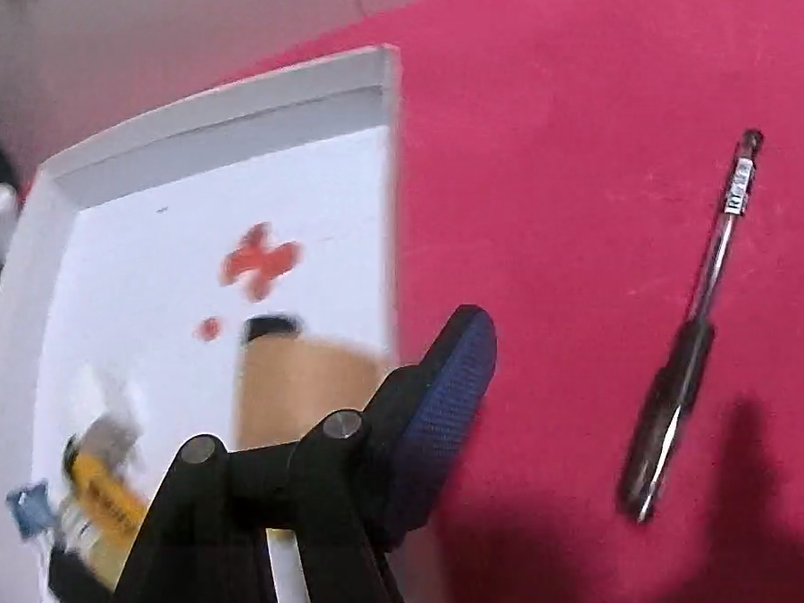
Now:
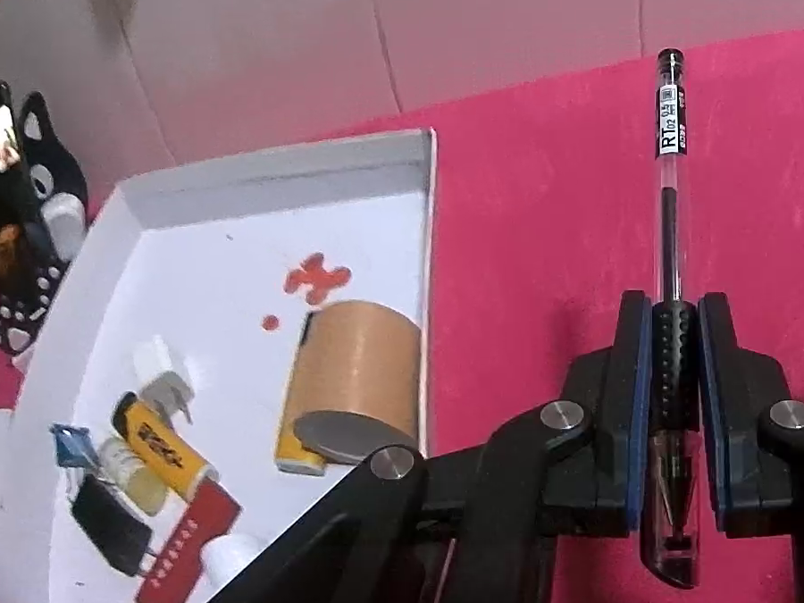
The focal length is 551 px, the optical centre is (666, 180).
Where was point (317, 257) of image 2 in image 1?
[262, 230]
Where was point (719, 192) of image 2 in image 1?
[780, 112]
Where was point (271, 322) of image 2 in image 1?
[211, 327]
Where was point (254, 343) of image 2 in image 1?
[193, 358]
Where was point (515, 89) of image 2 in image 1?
out of view
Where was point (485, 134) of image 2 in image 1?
[468, 40]
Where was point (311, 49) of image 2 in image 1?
out of view
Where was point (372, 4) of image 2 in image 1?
out of view
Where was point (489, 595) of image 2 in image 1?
on the gripper
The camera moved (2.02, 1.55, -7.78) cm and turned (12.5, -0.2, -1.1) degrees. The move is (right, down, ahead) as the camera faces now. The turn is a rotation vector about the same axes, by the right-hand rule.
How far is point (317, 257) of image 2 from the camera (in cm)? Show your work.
In image 1: (262, 230)
Lens distortion: too large to triangulate
Depth ≈ 25.8 cm
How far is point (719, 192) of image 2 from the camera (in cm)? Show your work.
In image 1: (780, 112)
Lens distortion: small
With the camera's turn undone = (780, 112) rotated by (-12.5, 0.2, 1.1) degrees = (782, 235)
Shift in x = 782 - 719 = 63 px
Pixels from centre = 782 - 666 = 116 px
Depth = (focal length × move right - pixels from centre × move ahead) / shift = (551 × 2.02 - 116 × (-7.78)) / 63 = (1113.02 - (-902.48)) / 63 = 2015.5 / 63 = 32.0 cm
